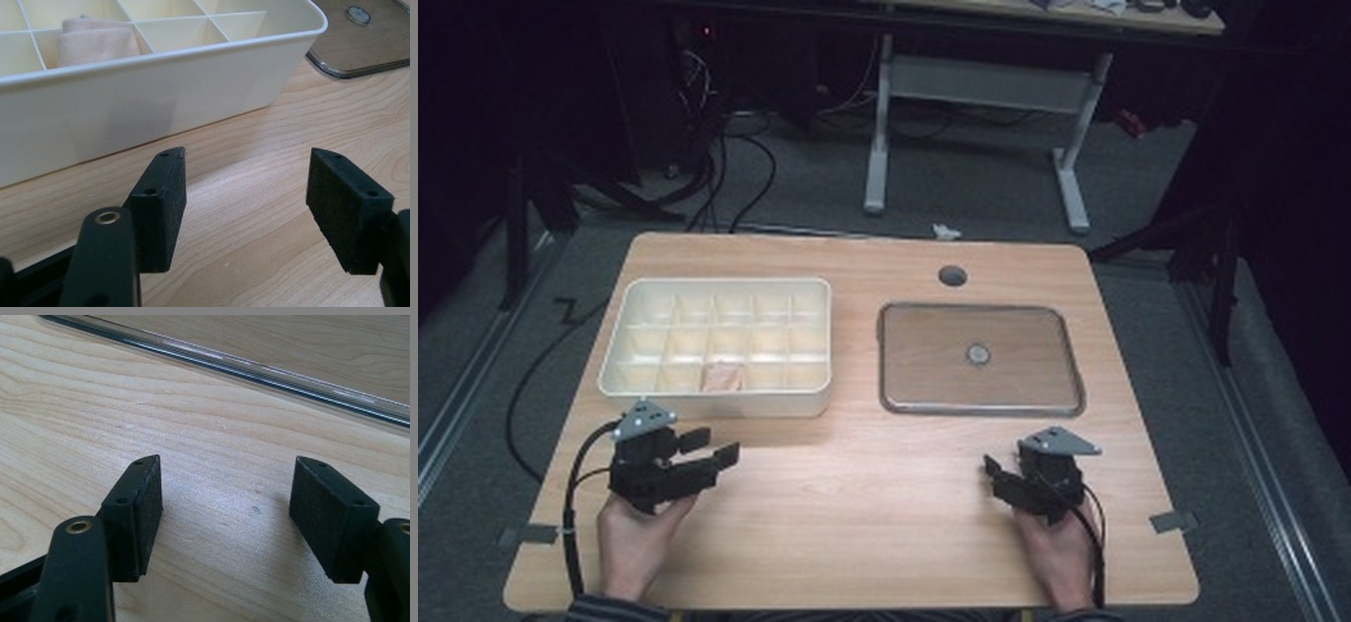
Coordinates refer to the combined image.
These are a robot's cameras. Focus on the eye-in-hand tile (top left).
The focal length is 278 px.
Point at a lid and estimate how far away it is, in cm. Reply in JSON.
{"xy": [383, 38], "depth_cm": 37.5}
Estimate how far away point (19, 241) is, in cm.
13.7
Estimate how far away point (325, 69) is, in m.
0.29
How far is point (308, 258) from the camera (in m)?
0.17
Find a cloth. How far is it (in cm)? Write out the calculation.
Pixel: (96, 41)
Endpoints: (59, 42), (134, 32)
Size in pixels = √((134 - 59)² + (42 - 32)²) = 76 px
Physical size ≈ 4.5 cm
Distance from the camera = focal length · physical size / size in pixels = 278 · 4.5 / 76 = 16.5 cm
